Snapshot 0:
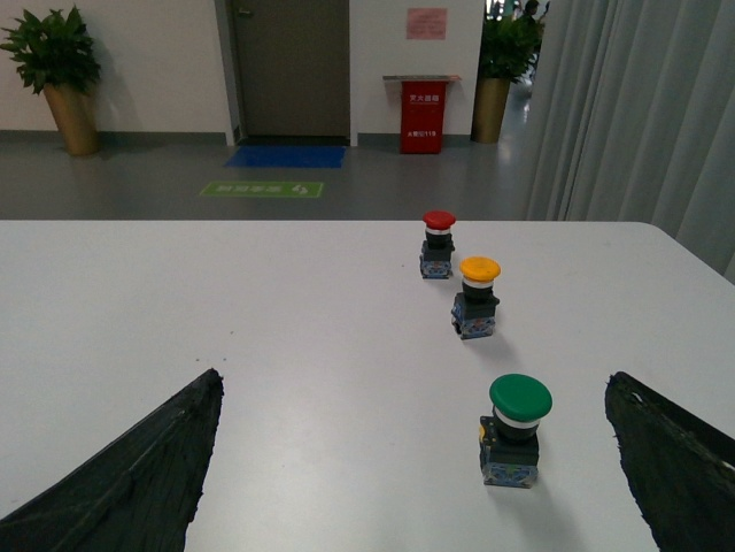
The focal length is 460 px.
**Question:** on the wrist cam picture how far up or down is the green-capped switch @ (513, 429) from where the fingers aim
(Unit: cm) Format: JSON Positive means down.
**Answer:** {"down_cm": 14.0}

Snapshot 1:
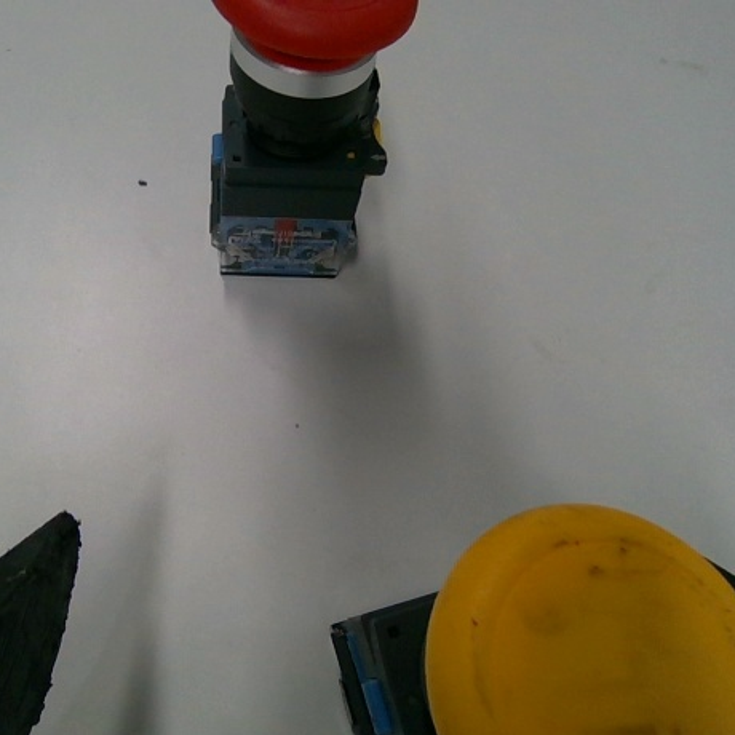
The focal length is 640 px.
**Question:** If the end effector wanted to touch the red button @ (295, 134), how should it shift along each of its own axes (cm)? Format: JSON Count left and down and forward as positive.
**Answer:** {"left_cm": 0.6, "down_cm": -5.1, "forward_cm": 5.8}

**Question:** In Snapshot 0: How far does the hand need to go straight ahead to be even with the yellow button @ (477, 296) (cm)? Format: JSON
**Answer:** {"result_cm": 28.0}

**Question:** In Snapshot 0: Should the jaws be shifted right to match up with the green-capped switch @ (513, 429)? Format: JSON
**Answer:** {"result": true}

